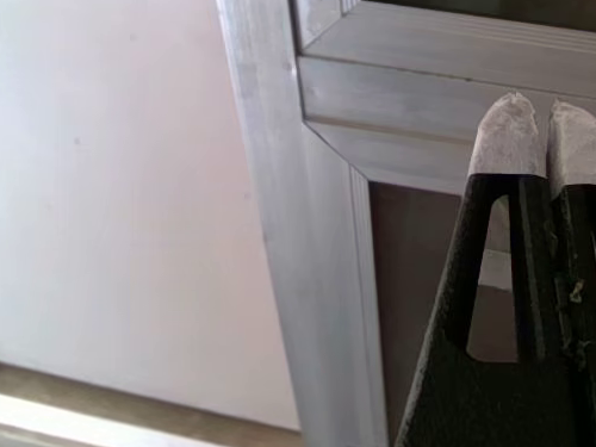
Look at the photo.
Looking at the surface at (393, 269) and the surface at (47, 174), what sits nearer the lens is the surface at (393, 269).
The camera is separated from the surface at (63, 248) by 99 centimeters.
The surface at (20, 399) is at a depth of 123 centimeters.
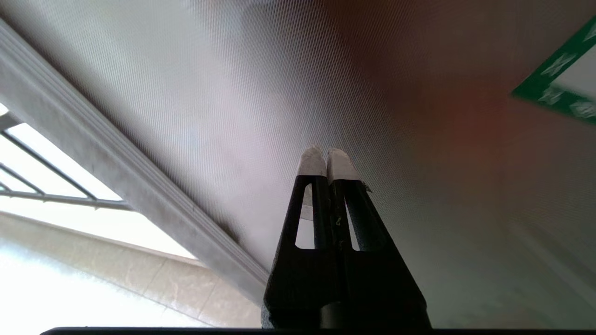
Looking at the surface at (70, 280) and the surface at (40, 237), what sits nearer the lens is the surface at (70, 280).
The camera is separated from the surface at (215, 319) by 164 centimeters.
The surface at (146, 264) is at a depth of 224 centimeters.
